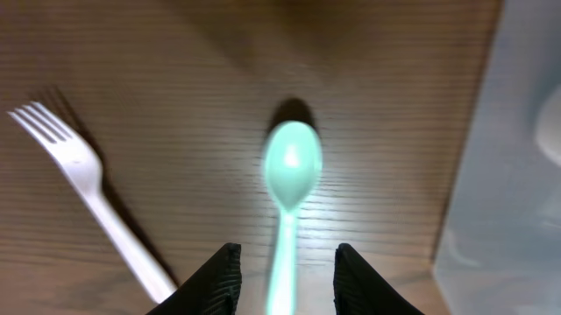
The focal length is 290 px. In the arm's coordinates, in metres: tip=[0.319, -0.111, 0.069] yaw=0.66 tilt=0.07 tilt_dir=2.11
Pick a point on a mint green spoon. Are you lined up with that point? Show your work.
Mint green spoon: at (293, 151)
Going straight down, the gripper lands at: (278, 169)
Error right in the image: about 0.009 m
Error up in the image: about 0.011 m
Image right, in the arm's axes = (cos(yaw), sin(yaw)) = (cos(0.66), sin(0.66)) = (0.790, 0.613)
Image up, in the arm's axes = (-sin(yaw), cos(yaw)) = (-0.613, 0.790)
Move = error right * image right + error up * image up = 0.009 * (0.790, 0.613) + 0.011 * (-0.613, 0.790) = (0.000, 0.014) m
New position = tip + move = (0.319, -0.111) + (0.000, 0.014) = (0.319, -0.097) m
Length of the move = sqrt(0.000^2 + 0.014^2) = 0.014 m
Lined up (within 0.02 m)? 0.014 < 0.02, so yes
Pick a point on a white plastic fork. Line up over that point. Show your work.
White plastic fork: at (68, 149)
Going straight down, the gripper lands at: (278, 169)
Error right in the image: about -0.120 m
Error up in the image: about 0.010 m
Image right, in the arm's axes = (cos(yaw), sin(yaw)) = (cos(0.66), sin(0.66)) = (0.790, 0.613)
Image up, in the arm's axes = (-sin(yaw), cos(yaw)) = (-0.613, 0.790)
Move = error right * image right + error up * image up = -0.120 * (0.790, 0.613) + 0.010 * (-0.613, 0.790) = (-0.101, -0.066) m
New position = tip + move = (0.319, -0.111) + (-0.101, -0.066) = (0.218, -0.177) m
Length of the move = sqrt((-0.101)^2 + (-0.066)^2) = 0.121 m
Already lined up (within 0.02 m)? 0.121 >= 0.02, so no
